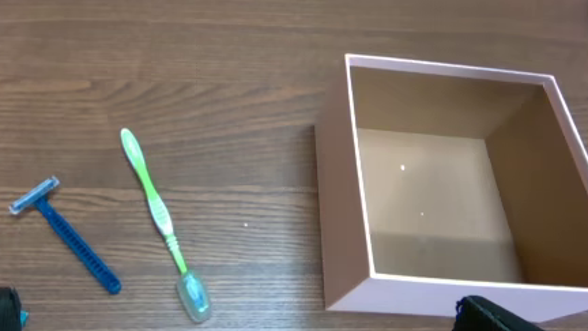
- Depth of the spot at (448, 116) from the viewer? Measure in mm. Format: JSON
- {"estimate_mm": 448}
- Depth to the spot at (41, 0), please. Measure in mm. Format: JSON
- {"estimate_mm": 464}
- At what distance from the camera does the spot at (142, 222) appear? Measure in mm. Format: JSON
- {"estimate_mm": 366}
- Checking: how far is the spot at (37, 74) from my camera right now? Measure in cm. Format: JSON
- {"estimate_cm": 41.6}
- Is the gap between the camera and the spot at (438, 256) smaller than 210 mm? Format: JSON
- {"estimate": false}
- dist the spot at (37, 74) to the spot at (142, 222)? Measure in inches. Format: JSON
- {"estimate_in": 7.8}
